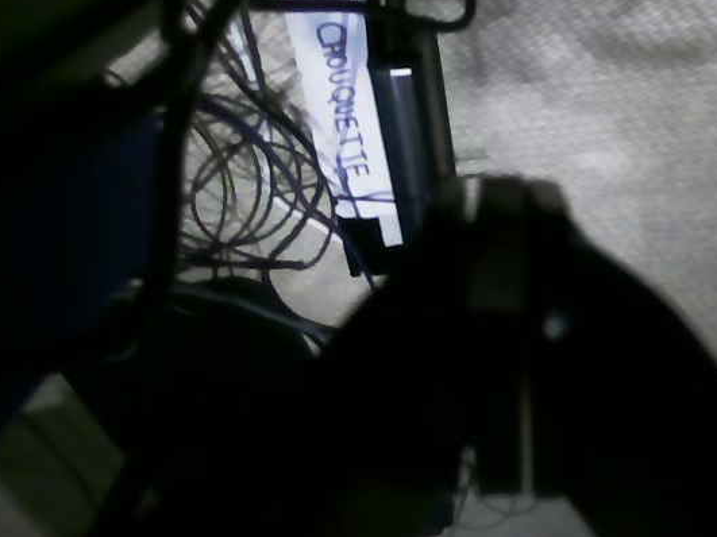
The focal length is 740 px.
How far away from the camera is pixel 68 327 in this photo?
193mm

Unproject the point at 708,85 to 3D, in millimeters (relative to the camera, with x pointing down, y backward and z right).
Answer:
(-169, -633, 320)

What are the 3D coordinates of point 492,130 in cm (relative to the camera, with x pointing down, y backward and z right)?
(-13.3, -69.8, 12.9)

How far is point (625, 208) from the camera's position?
0.71m

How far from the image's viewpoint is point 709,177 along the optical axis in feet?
2.22

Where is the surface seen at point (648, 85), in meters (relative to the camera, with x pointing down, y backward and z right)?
(-0.169, -0.645, 0.266)

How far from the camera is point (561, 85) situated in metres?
0.66

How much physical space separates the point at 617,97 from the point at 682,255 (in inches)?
7.51

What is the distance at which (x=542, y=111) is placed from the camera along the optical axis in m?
0.68

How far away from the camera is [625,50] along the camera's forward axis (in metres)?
0.63

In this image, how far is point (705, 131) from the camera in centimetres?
65.6

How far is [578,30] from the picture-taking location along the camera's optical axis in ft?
2.07

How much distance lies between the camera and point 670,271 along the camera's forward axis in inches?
29.25
